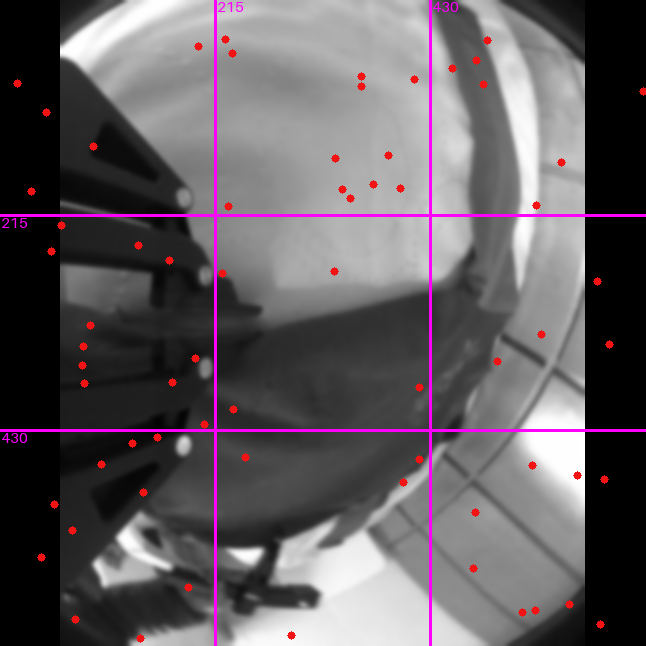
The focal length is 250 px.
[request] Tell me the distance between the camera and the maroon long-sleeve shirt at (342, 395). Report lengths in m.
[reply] around 0.156m
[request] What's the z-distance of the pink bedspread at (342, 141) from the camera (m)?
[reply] around 0.109m
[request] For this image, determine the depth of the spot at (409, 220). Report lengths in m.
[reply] around 0.158m
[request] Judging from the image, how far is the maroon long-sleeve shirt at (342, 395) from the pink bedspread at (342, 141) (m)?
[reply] around 0.152m
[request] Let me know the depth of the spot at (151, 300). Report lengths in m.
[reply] around 0.064m
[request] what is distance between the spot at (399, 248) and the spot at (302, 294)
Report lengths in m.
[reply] around 0.081m
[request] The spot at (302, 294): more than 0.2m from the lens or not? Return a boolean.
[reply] false
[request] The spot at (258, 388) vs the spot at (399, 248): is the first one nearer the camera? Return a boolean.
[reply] true
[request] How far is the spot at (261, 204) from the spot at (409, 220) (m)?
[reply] around 0.107m
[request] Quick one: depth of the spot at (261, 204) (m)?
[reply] around 0.108m
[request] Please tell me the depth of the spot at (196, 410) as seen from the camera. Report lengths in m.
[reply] around 0.110m
